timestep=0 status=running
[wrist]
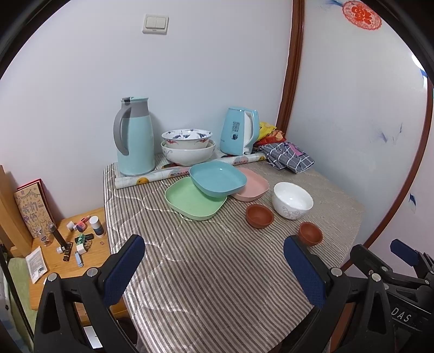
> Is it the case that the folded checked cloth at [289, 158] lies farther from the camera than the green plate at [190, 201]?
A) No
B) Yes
B) Yes
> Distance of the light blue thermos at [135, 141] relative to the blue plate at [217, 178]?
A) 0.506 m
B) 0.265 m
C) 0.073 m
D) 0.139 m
B) 0.265 m
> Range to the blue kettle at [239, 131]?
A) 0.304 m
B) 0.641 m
B) 0.641 m
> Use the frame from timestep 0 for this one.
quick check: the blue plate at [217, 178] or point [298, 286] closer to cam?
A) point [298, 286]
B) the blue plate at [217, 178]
A) point [298, 286]
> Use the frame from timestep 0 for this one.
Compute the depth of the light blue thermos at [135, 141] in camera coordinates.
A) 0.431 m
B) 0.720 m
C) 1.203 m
A) 0.431 m
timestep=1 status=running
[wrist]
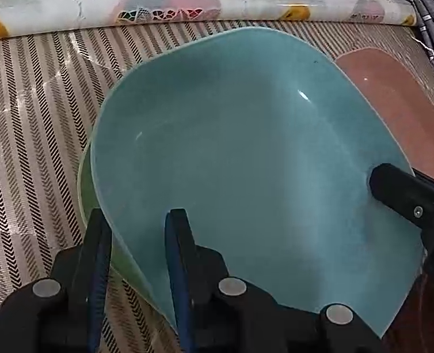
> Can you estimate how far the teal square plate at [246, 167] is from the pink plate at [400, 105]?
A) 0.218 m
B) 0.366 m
A) 0.218 m
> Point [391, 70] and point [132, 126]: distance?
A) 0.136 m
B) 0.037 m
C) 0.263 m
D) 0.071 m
C) 0.263 m
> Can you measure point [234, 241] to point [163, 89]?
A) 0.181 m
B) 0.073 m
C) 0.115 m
B) 0.073 m
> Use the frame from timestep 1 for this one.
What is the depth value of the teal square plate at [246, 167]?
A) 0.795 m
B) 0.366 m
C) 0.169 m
C) 0.169 m
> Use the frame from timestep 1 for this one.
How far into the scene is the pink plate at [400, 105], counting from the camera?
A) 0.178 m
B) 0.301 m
B) 0.301 m
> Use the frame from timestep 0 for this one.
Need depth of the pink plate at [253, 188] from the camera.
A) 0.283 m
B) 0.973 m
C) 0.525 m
C) 0.525 m
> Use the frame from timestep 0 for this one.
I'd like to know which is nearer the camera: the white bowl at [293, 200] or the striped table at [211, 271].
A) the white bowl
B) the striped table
B) the striped table
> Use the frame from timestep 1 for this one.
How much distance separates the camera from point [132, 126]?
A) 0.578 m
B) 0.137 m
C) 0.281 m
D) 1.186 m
B) 0.137 m
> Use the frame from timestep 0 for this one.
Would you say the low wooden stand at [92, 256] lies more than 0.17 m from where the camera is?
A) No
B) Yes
B) Yes
